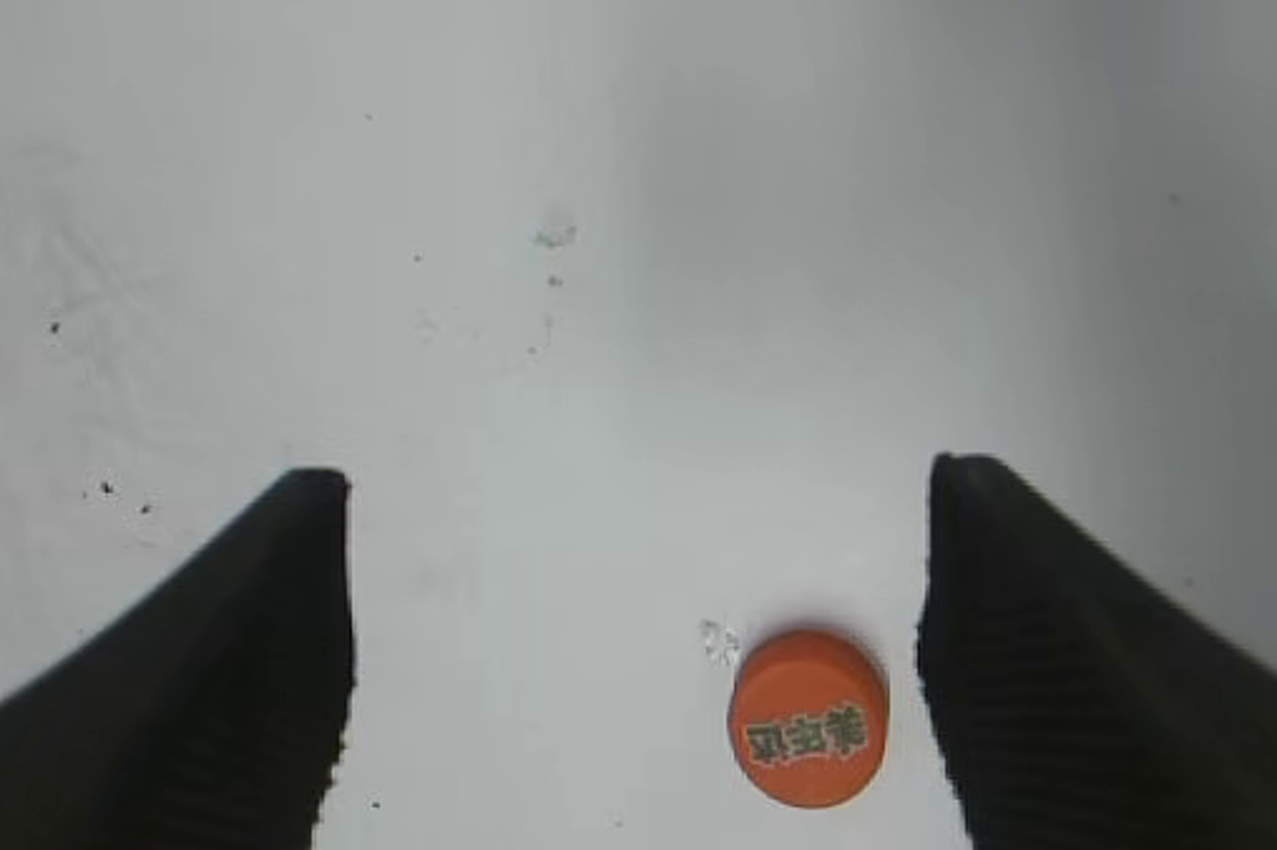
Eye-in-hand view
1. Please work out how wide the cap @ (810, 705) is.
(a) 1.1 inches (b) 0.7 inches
(a)
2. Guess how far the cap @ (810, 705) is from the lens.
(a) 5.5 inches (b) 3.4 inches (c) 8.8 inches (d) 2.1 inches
(c)
